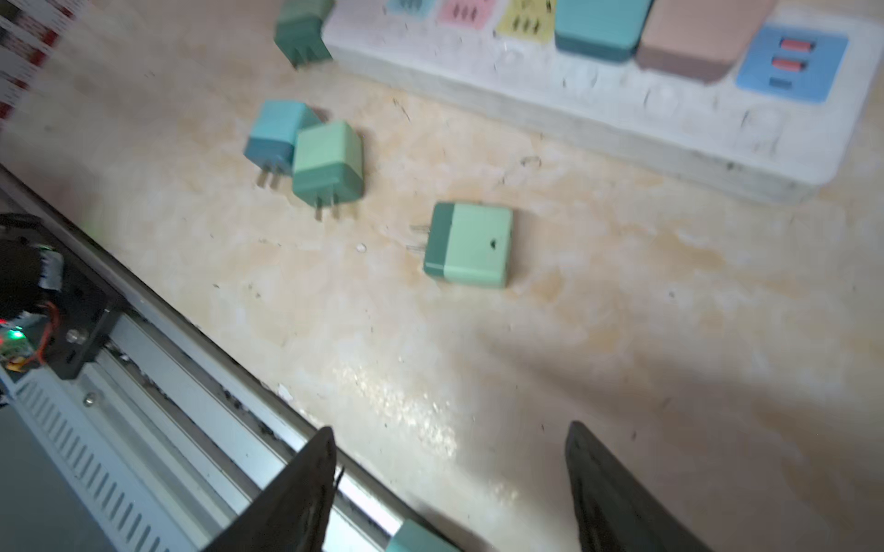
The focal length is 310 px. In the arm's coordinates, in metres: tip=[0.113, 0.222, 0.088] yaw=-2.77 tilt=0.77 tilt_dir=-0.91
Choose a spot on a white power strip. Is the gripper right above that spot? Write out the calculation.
White power strip: at (622, 120)
Spot straight below the gripper: (482, 406)
Error right in the picture ≈ 0.080 m
Error up in the picture ≈ 0.133 m
Picture right, in the arm's axes = (cos(yaw), sin(yaw)) = (cos(-2.77), sin(-2.77)) = (-0.932, -0.363)
Picture up, in the arm's axes = (-sin(yaw), cos(yaw)) = (0.363, -0.932)
Move = error right × picture right + error up × picture up = 0.080 × (-0.932, -0.363) + 0.133 × (0.363, -0.932) = (-0.026, -0.153) m
Goal = tip + move = (0.113, 0.222) + (-0.026, -0.153) = (0.087, 0.069) m
Length of the move = √((-0.026)² + (-0.153)²) = 0.155 m
Lined up (within 0.02 m)? 0.155 ≥ 0.02, so no
